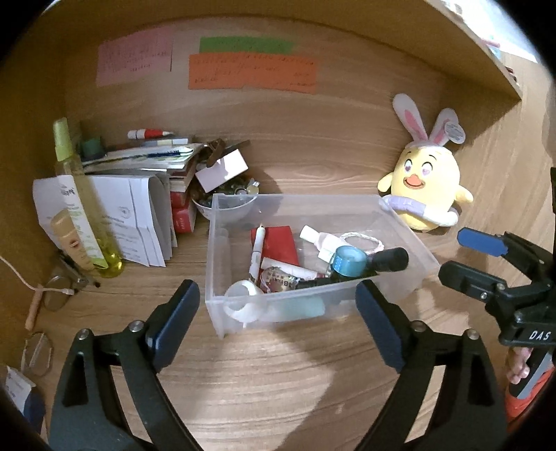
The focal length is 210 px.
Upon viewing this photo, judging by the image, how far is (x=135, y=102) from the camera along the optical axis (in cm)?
25.2

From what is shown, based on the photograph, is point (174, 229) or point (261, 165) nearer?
point (174, 229)

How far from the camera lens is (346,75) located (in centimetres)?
29.5

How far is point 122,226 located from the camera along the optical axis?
0.707 feet

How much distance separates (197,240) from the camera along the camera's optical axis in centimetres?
31.1

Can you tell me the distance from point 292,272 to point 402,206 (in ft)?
0.792

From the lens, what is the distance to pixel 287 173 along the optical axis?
0.395 meters

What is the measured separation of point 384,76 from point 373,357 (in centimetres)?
45.5

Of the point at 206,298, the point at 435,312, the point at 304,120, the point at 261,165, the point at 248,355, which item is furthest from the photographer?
the point at 261,165

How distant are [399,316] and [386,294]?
16.4cm

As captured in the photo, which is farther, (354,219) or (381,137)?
(381,137)

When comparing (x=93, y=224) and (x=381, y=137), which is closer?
(x=93, y=224)

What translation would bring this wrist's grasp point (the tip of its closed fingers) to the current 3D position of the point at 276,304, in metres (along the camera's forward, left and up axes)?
(0.039, 0.001, -0.033)

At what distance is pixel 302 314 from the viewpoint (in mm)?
198

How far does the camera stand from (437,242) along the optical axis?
1.164 feet

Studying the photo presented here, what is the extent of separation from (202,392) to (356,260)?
211mm

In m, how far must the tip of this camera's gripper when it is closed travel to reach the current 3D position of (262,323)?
0.093

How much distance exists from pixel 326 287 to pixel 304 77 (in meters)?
0.319

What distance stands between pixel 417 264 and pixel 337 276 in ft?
0.384

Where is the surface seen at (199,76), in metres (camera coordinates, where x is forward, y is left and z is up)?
(0.259, 0.122, 0.231)

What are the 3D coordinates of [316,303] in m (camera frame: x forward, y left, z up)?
(0.186, -0.036, -0.074)

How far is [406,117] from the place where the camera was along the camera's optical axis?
331 mm

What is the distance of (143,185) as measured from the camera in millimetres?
188

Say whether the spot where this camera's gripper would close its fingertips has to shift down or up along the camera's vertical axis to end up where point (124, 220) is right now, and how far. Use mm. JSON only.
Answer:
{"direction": "up", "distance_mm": 40}

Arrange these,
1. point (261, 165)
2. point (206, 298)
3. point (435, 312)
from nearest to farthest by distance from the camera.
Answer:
point (206, 298) < point (435, 312) < point (261, 165)

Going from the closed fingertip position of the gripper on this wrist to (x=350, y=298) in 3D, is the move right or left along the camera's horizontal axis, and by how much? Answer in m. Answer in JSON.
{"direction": "right", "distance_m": 0.072}

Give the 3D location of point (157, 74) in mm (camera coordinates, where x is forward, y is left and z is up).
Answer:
(237, 190, 238)
